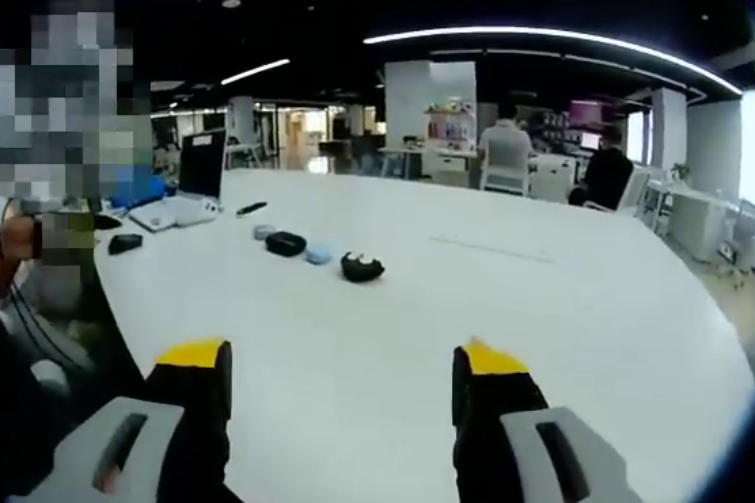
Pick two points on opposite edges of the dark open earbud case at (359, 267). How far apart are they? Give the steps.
Actual span ≈ 6.6 cm
Endpoints: (341, 267), (383, 267)
Span in the image = 383 − 341 = 42 px
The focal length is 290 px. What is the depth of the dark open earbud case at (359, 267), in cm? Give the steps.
Depth = focal length × actual span ÷ span in the image = 290 × 6.6 ÷ 42 = 45.6 cm
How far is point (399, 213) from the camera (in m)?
0.79
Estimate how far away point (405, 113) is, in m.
4.92
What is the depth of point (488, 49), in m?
3.90
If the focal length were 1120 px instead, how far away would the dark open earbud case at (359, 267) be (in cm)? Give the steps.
Depth = focal length × actual span ÷ span in the image = 1120 × 6.6 ÷ 42 = 176.0 cm
